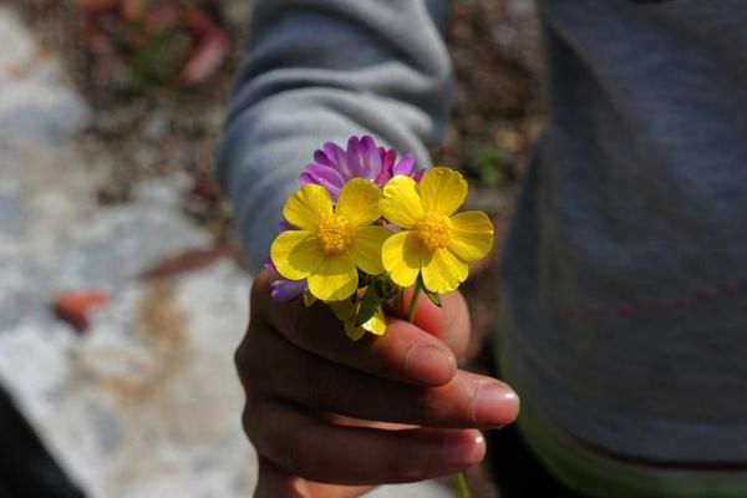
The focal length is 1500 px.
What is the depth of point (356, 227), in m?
0.343
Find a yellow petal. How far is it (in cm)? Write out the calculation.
Position in the image: (404, 257)
Endpoints: (402, 285), (405, 232)
Size in the image = sqrt((405 - 402)^2 + (285 - 232)^2) = 53 px
Physical size: about 1.2 cm
Distance from the camera = focal length * physical size / size in the image = 1500 * 1.2 / 53 = 34.0 cm
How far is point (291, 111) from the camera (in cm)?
50.2
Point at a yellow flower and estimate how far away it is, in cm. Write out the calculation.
Position in the image: (432, 230)
Endpoints: (426, 172), (443, 291)
Size in the image = sqrt((443 - 426)^2 + (291 - 172)^2) = 120 px
Physical size: about 2.8 cm
Distance from the camera = focal length * physical size / size in the image = 1500 * 2.8 / 120 = 35.0 cm
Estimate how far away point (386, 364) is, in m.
0.374
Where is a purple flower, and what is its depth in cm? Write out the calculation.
Position in the image: (355, 164)
Endpoints: (304, 169), (413, 158)
Size in the image = sqrt((413 - 304)^2 + (169 - 158)^2) = 110 px
Physical size: about 2.6 cm
Distance from the camera = focal length * physical size / size in the image = 1500 * 2.6 / 110 = 35.5 cm
